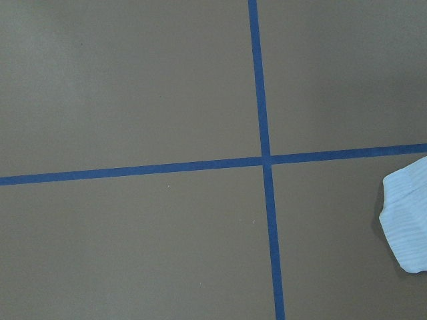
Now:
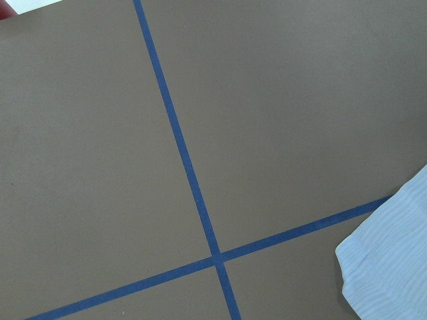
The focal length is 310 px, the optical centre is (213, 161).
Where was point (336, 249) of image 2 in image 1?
[385, 177]
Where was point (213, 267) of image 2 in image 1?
[261, 166]
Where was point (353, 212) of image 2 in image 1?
[412, 147]
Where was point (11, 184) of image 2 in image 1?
[81, 44]
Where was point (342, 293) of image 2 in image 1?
[379, 217]
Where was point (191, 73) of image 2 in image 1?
out of view
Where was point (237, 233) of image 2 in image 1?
[291, 141]
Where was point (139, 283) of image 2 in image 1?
[188, 164]
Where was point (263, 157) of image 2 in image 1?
[337, 72]
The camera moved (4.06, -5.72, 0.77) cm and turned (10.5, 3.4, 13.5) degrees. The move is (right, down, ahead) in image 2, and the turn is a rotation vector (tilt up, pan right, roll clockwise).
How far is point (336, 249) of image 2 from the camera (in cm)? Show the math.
Same point in image 1: (385, 177)
Lens distortion: small
Without the rotation = (385, 177) rotated by (-10.5, -3.4, -13.5) degrees = (370, 195)
Shift in y = 195 − 249 = -54 px
Pixels from centre = 195 − 161 = 34 px
Depth = (focal length × move down − pixels from centre × move ahead) / shift = (310 × (-5.72) − 34 × 0.77) / (-54) = (-1773.2 − 26.18) / (-54) = -1799.38 / (-54) = 33.3 cm
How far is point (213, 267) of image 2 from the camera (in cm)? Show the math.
Same point in image 1: (261, 166)
Lens distortion: small
Without the rotation = (261, 166) rotated by (-10.5, -3.4, -13.5) degrees = (250, 213)
Shift in y = 213 − 267 = -54 px
Pixels from centre = 213 − 161 = 52 px
Depth = (focal length × move down − pixels from centre × move ahead) / shift = (310 × (-5.72) − 52 × 0.77) / (-54) = (-1773.2 − 40.04) / (-54) = -1813.24 / (-54) = 33.6 cm
